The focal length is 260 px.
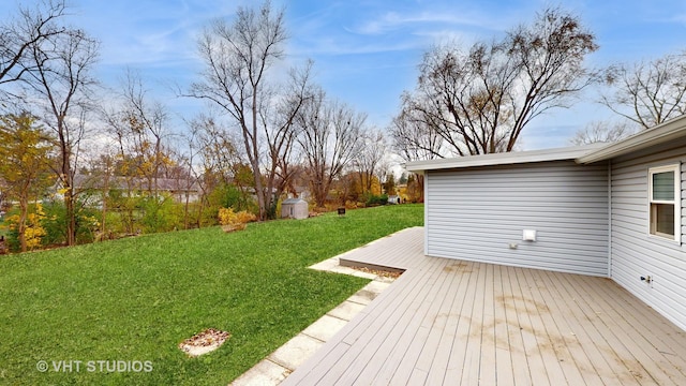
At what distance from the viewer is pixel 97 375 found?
6.49 ft

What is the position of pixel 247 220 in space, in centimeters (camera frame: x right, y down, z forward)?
(-402, 115, 1080)

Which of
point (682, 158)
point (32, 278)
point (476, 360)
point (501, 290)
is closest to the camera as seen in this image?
point (476, 360)

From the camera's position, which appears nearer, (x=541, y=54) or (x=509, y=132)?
(x=541, y=54)

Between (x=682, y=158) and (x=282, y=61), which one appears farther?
(x=282, y=61)

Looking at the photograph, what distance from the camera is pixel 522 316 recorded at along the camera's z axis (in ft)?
8.66

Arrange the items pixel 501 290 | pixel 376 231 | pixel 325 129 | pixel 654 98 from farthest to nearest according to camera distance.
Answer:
pixel 325 129
pixel 654 98
pixel 376 231
pixel 501 290

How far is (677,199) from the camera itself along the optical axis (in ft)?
7.95

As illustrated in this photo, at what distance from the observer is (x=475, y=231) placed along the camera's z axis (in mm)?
4625

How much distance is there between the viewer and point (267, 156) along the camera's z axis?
14.1 metres

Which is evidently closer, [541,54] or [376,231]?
[376,231]

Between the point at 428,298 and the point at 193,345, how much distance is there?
251cm

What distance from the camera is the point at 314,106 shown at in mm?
18062

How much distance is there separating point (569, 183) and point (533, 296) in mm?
1957

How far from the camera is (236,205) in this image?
38.7ft

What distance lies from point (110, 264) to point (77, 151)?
496 cm

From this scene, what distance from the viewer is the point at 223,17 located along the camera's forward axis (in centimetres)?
1111

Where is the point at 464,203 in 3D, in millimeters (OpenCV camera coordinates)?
(2211, 185, 4684)

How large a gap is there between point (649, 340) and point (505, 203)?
242cm

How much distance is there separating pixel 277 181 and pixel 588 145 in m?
13.7

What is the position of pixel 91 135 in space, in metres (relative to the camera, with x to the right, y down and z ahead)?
(-7.79, -1.78, 7.98)

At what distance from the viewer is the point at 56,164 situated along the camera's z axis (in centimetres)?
703

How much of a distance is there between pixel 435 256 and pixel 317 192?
14703 millimetres
